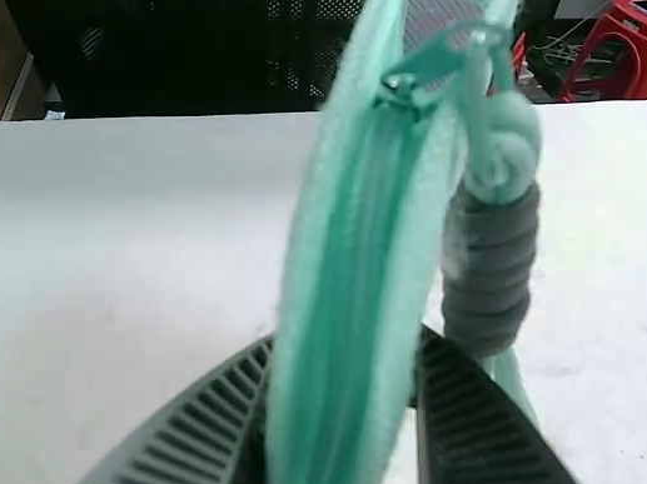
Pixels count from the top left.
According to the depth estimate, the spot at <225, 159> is 40.6 centimetres from the camera.
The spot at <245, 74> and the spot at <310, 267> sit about 51.6 centimetres from each other.
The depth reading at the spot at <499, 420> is 10.0 centimetres.
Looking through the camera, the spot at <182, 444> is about 9.7 centimetres away.
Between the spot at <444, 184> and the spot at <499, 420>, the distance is 4.3 centimetres.
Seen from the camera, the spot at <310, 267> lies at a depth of 10.0 centimetres.
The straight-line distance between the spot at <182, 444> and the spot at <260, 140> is 34.6 centimetres.
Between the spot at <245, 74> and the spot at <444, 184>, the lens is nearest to the spot at <444, 184>.
